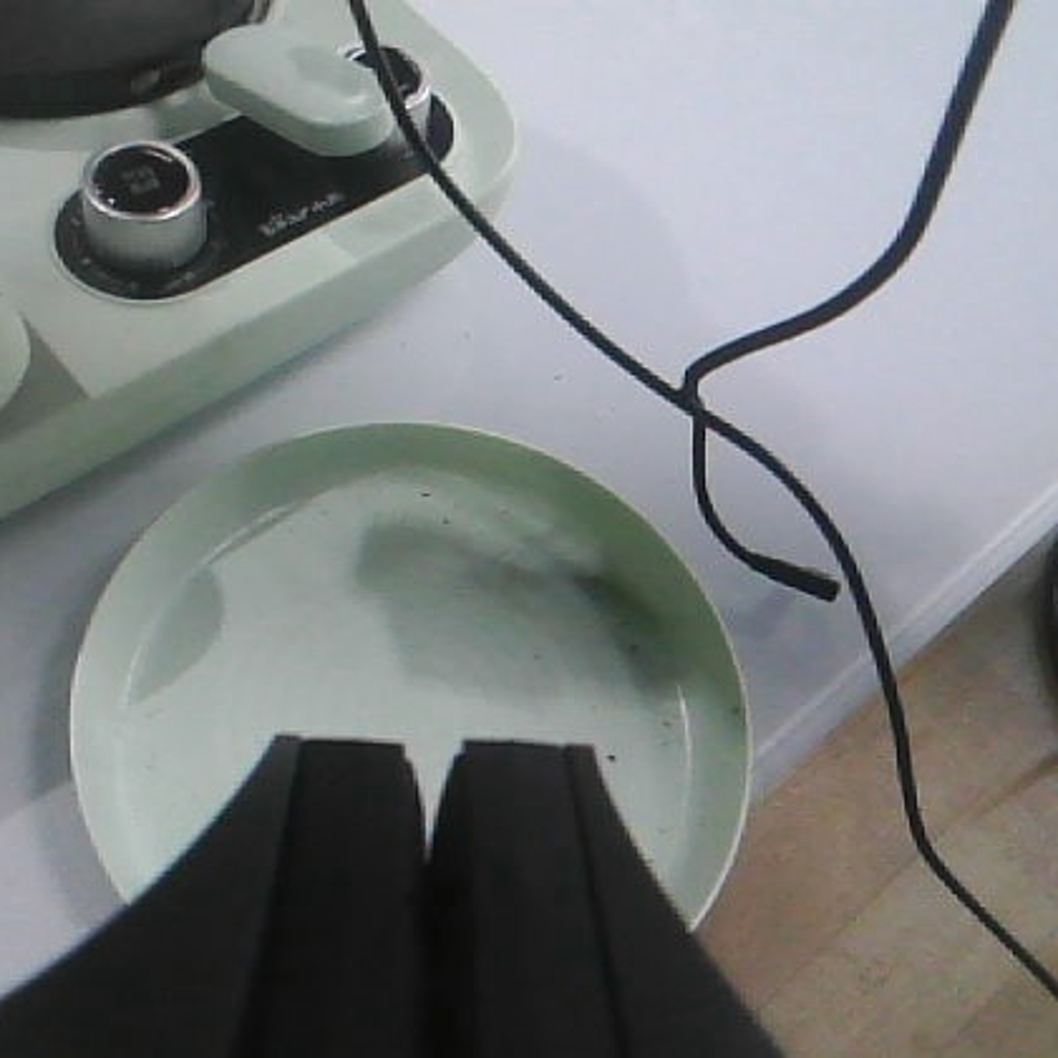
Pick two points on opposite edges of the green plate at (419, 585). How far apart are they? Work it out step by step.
Actual span ≈ 18.4 cm
Edges: (81, 652), (738, 678)
Apparent span = √((738 - 81)² + (678 - 652)²) = 658 px
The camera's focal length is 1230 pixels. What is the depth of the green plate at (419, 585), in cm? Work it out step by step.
Distance = focal length × actual span / apparent span = 1230 × 18.4 / 658 = 34.4 cm
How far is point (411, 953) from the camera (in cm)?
8.4
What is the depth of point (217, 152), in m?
0.380
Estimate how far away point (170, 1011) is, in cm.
7.3
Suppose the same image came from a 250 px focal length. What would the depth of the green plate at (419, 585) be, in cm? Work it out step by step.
Distance = focal length × actual span / apparent span = 250 × 18.4 / 658 = 7.0 cm
